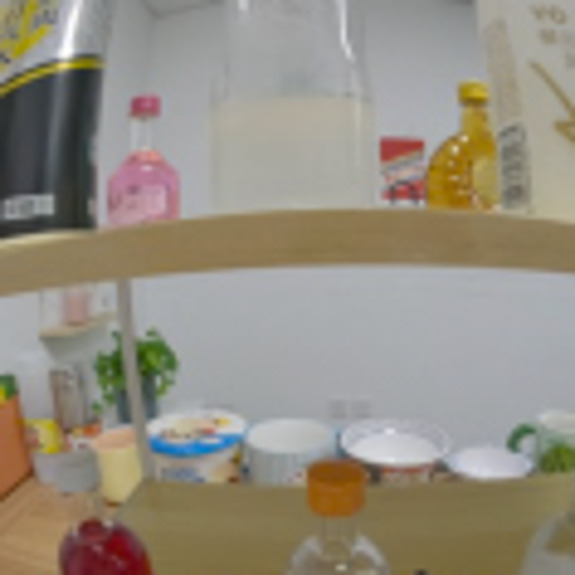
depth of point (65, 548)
12.2 cm
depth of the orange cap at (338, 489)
10.9 cm
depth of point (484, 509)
23.3 cm
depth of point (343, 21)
9.8 cm
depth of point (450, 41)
181.5 cm
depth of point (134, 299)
197.2 cm
